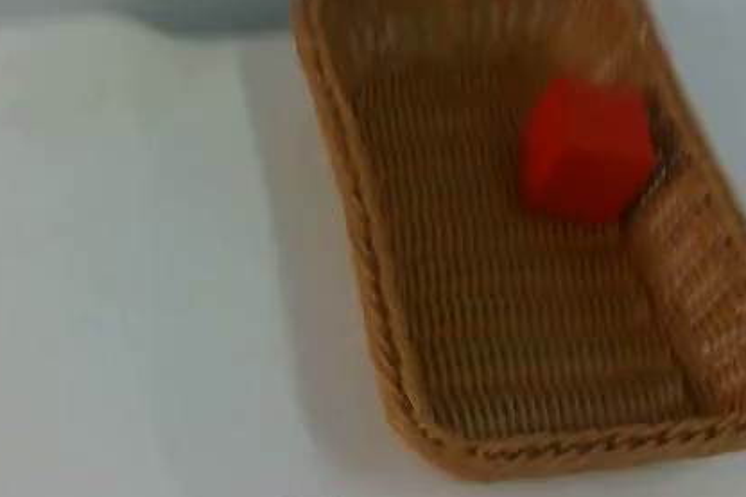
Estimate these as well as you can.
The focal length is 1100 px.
### which is wider irl, the red cube at x=585, y=144 or the basket at x=542, y=348?
basket

### If the red cube at x=585, y=144 had to go to where the basket at x=542, y=348 is, what would the move be in the camera's left/right, up/down and forward/back directions? Report lengths in cm.
left by 2.3 / down by 10.1 / back by 0.9

